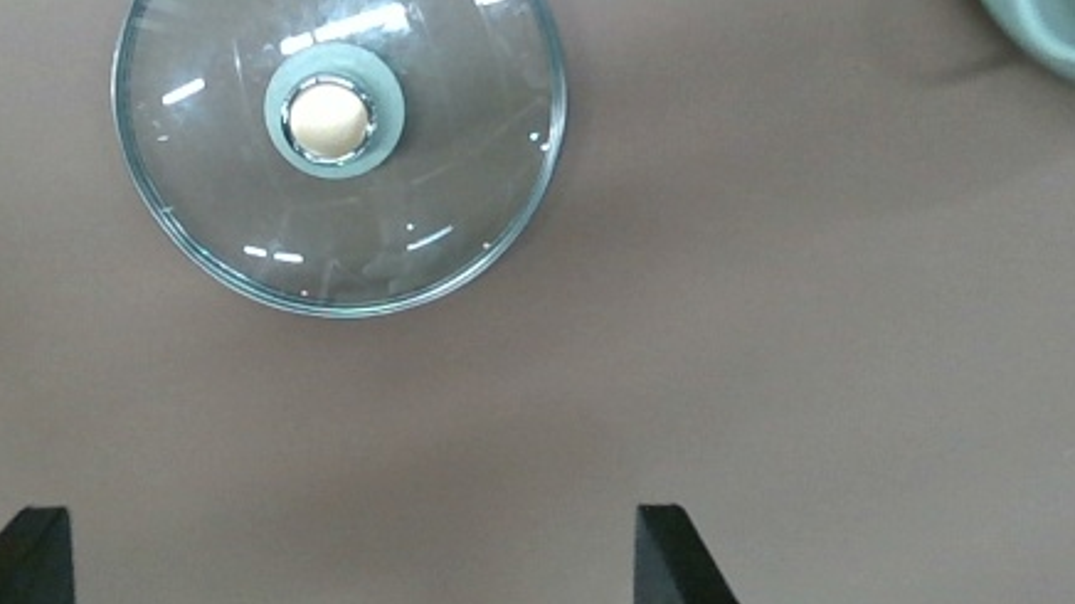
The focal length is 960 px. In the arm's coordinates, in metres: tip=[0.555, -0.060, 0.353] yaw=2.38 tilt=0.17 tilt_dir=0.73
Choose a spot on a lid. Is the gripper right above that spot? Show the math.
Lid: pixel (341, 94)
Going straight down, the gripper lands at: (403, 122)
Offset right in the picture: about -0.029 m
Offset up in the picture: about 0.020 m
Picture right, in the arm's axes = (cos(yaw), sin(yaw)) = (cos(2.38), sin(2.38)) = (-0.724, 0.690)
Picture up, in the arm's axes = (-sin(yaw), cos(yaw)) = (-0.690, -0.724)
Move = offset right * picture right + offset up * picture up = -0.029 * (-0.724, 0.690) + 0.020 * (-0.690, -0.724) = (0.007, -0.034) m
New position = tip + move = (0.555, -0.060) + (0.007, -0.034) = (0.562, -0.094) m
Distance to move = sqrt(0.007^2 + (-0.034)^2) = 0.035 m
Lined up (within 0.02 m)? 0.035 >= 0.02, so no
